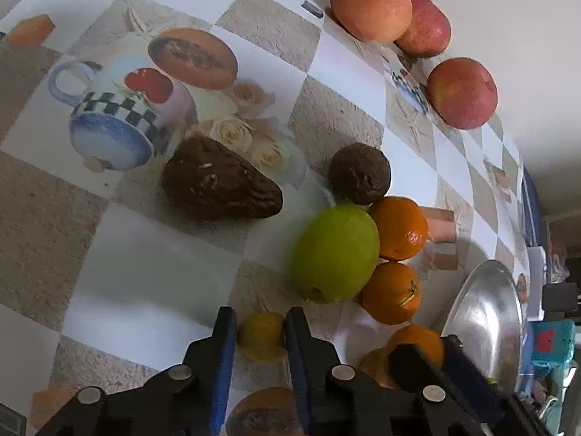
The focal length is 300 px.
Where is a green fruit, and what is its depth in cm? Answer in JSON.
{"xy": [334, 255], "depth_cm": 12.4}
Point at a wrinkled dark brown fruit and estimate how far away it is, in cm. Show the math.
Position in the image: (212, 185)
Edges: (202, 219), (242, 157)
Size in pixels = √((242 − 202)² + (219 − 157)²) = 74 px
True size ≈ 3.0 cm
Depth = focal length × true size / size in pixels = 300 × 3.0 / 74 = 12.2 cm
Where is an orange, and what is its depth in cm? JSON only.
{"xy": [402, 226], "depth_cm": 14.9}
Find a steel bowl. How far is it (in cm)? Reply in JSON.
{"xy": [486, 316], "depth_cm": 23.8}
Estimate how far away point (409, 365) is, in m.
0.102
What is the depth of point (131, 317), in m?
0.117
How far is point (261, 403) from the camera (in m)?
0.134
